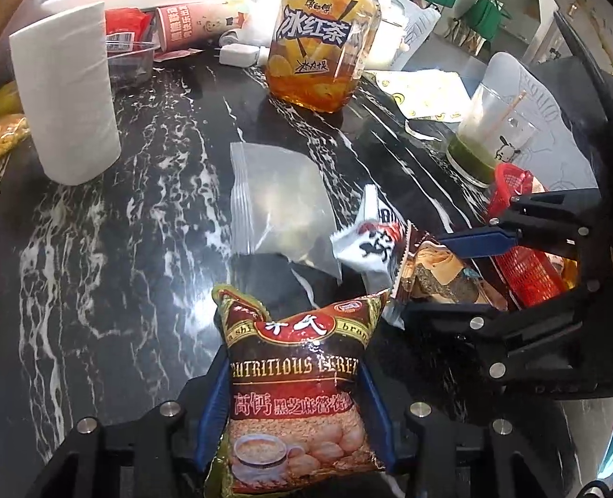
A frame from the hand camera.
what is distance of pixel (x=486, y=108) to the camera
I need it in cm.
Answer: 23.7 cm.
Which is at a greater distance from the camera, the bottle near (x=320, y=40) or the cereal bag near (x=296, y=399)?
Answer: The bottle.
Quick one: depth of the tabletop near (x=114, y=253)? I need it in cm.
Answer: 13.9 cm.
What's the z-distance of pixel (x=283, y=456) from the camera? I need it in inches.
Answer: 2.9 in.
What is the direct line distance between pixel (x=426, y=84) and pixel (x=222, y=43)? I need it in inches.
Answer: 12.4 in.
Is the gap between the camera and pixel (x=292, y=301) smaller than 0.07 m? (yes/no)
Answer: No.
